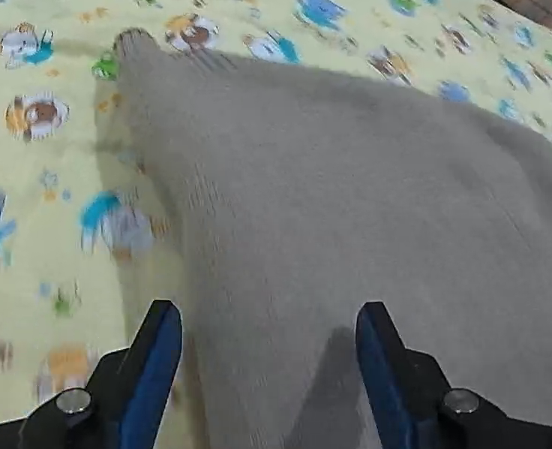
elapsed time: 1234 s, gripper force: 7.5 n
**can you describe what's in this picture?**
a greyish-beige knit fabric item lies on a pale yellow cloth with cartoon prints, with two dark gripper fingers at the bottom of the view.

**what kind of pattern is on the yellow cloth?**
it has a colorful print of small cartoon animals.

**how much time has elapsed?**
1234 s have elapsed.

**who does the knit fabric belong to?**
i can't tell who owns it from the photo.

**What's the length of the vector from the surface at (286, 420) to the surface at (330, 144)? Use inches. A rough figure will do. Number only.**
5

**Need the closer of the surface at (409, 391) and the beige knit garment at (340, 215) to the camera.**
surface at (409, 391)

